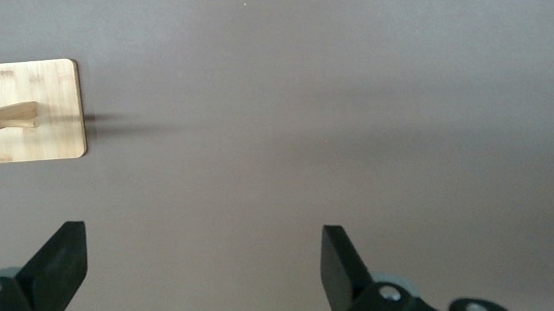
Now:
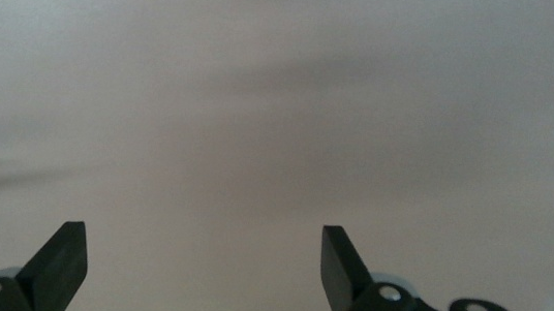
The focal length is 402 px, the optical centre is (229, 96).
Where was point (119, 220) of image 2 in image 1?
[206, 171]
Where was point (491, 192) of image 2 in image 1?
[516, 185]
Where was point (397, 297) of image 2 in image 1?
on the gripper
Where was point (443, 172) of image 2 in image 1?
[471, 161]
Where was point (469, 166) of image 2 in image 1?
[495, 159]
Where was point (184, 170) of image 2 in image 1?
[259, 136]
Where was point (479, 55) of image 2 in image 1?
[498, 64]
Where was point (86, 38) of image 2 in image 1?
[200, 30]
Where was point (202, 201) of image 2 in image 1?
[270, 163]
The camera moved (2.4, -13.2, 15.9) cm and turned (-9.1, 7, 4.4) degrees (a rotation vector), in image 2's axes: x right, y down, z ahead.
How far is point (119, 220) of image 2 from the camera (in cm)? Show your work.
In image 1: (206, 171)
Lens distortion: small
Corrected for the turn = (206, 171) rotated by (9.1, -7, -4.4) degrees = (160, 110)
Parallax in y = 110 − 220 = -110 px
Pixels from centre = 110 − 96 = 14 px
Depth = (focal length × move down − pixels from centre × move ahead) / parallax = (402 × (-13.2) − 14 × 15.9) / (-110) = (-5306.4 − 222.6) / (-110) = -5529 / (-110) = 50.3 cm
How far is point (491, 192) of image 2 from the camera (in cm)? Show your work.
In image 1: (516, 185)
Lens distortion: small
Corrected for the turn = (516, 185) rotated by (9.1, -7, -4.4) degrees = (446, 97)
Parallax in y = 97 − 192 = -95 px
Pixels from centre = 97 − 96 = 1 px
Depth = (focal length × move down − pixels from centre × move ahead) / parallax = (402 × (-13.2) − 1 × 15.9) / (-95) = (-5306.4 − 15.9) / (-95) = -5322.3 / (-95) = 56.0 cm
